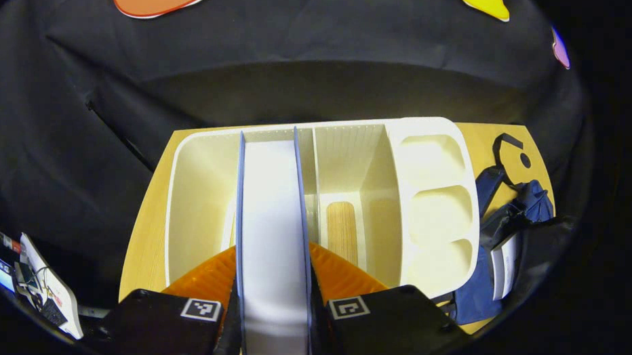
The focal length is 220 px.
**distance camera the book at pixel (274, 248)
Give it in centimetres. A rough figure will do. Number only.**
12

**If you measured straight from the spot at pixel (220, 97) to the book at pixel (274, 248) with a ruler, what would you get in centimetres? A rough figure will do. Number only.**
39

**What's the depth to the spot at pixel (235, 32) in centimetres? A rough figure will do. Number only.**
26

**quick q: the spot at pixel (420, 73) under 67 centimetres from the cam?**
Yep.

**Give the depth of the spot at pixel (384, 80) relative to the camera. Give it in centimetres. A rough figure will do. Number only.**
36

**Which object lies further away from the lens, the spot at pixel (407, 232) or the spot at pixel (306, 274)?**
spot at pixel (407, 232)

